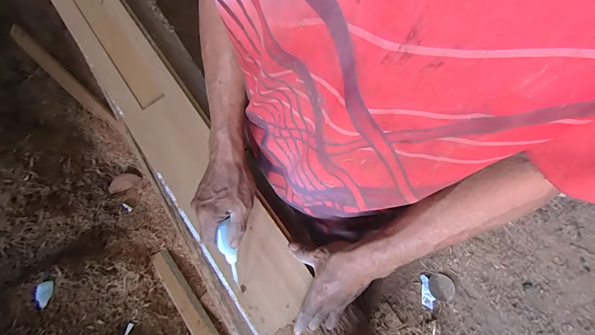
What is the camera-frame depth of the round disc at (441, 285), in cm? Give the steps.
Opposite edges: (442, 273), (442, 301)
Actual size across the view ≈ 10.3 cm
Size in pixels = 301 - 273 = 28 px
Focal length ≈ 310 px
Distance from the camera = focal length · actual size / size in pixels = 310 · 10.3 / 28 = 114.0 cm
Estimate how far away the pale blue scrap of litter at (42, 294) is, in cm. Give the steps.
Opposite edges: (52, 279), (38, 308)
Actual size across the view ≈ 8.2 cm
Size in pixels = √((52 - 38)² + (308 - 279)²) = 32 px
Distance from the camera = focal length · actual size / size in pixels = 310 · 8.2 / 32 = 79.4 cm
